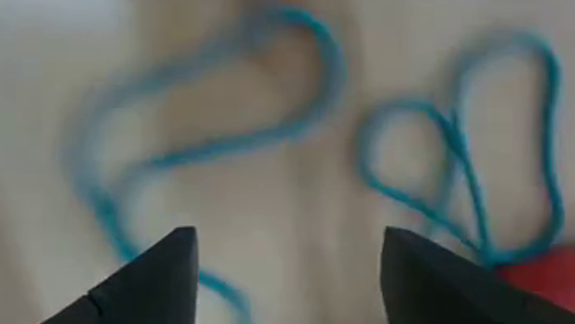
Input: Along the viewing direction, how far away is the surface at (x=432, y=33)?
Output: about 15.1 cm
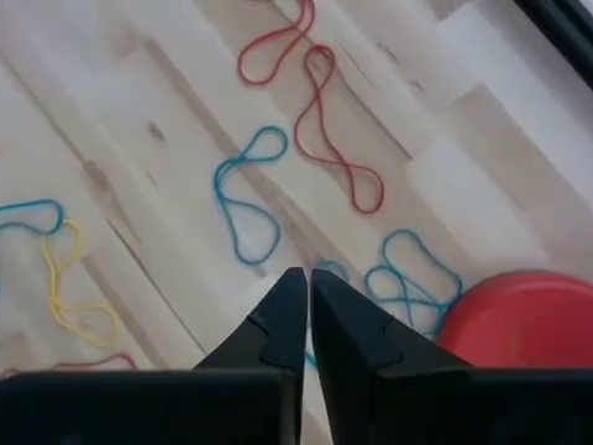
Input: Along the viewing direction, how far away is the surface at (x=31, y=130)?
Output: about 35.3 cm
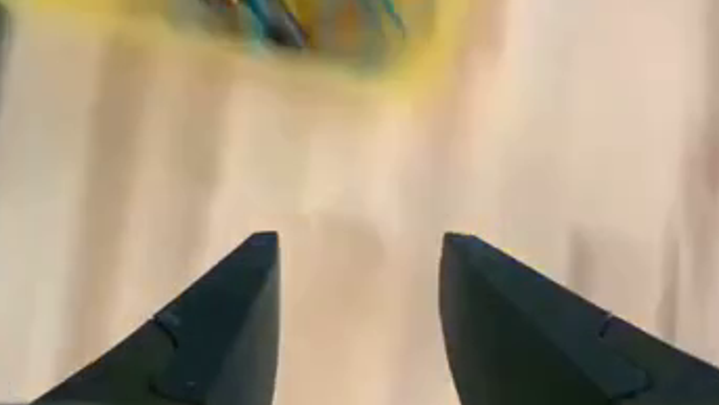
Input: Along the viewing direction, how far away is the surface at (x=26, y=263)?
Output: about 36.8 cm
